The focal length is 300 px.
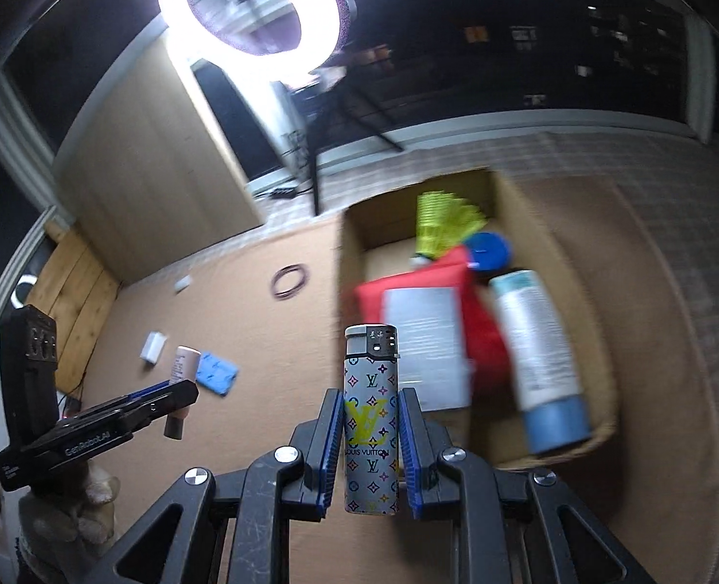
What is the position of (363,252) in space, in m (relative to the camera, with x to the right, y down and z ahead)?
(0.004, -0.043, 0.328)

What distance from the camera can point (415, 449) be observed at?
0.245ft

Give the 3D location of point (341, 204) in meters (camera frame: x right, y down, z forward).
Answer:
(-0.028, -0.132, 0.438)

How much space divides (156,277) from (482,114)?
0.775m

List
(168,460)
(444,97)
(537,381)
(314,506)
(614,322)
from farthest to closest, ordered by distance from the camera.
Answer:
(444,97)
(168,460)
(614,322)
(537,381)
(314,506)

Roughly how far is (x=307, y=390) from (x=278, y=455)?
0.203 m

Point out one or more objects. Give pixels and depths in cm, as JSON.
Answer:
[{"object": "white-and-blue bottle", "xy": [538, 353], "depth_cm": 17.2}, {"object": "yellow-green shuttlecock", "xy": [439, 222], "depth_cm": 25.8}, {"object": "monogram-patterned lighter", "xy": [371, 421], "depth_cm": 10.1}, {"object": "red packet", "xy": [485, 343], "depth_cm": 18.2}]

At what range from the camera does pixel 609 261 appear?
21.7 cm

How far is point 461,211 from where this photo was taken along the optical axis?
25.0 cm

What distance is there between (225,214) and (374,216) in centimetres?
32.0

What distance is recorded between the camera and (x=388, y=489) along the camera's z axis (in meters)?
0.092

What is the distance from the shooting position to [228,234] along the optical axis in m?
0.523

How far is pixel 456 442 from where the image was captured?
0.505 ft

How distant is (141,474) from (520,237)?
551 mm

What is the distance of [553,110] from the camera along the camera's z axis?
38.5 cm

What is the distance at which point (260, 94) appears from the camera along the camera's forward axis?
0.402 metres

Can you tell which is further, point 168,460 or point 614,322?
point 168,460

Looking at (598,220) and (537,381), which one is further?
(598,220)
